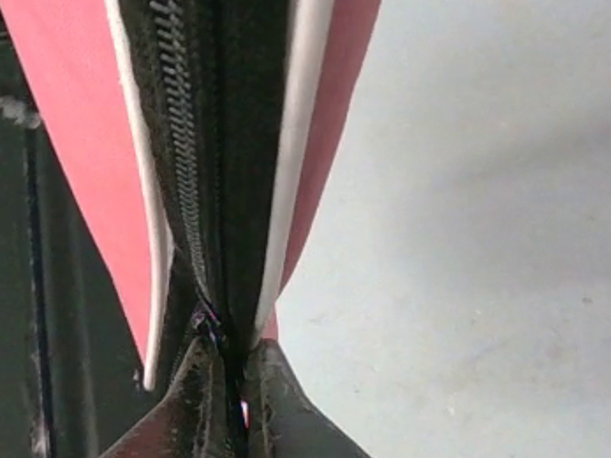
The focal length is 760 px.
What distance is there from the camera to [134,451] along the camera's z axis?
0.287ft

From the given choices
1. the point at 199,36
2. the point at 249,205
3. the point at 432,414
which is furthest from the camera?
the point at 432,414

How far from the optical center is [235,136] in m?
0.087

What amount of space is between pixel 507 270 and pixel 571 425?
2.58 inches

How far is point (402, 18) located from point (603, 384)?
0.607 ft

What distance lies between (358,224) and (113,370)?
0.121 meters

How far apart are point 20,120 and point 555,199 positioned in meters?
0.243

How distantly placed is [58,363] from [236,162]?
0.812 ft

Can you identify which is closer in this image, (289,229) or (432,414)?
(289,229)

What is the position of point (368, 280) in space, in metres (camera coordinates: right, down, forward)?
(0.026, 0.022, 0.321)

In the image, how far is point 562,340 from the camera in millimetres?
309

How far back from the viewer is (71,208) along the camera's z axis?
335mm

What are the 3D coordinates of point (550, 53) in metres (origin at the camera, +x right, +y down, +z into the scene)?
(0.109, -0.079, 0.354)

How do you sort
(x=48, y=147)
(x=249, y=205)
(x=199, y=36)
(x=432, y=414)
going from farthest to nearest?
1. (x=48, y=147)
2. (x=432, y=414)
3. (x=249, y=205)
4. (x=199, y=36)

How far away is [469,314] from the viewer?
12.36 inches

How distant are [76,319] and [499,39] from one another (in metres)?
0.228

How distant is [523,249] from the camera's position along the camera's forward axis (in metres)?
0.323

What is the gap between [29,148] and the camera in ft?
1.132

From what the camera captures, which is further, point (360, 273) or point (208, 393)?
point (360, 273)

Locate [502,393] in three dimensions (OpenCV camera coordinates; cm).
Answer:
(7.7, 6.5, 30.2)

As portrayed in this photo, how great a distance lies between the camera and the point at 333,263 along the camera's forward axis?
0.324 m

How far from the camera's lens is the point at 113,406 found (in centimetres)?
30.3
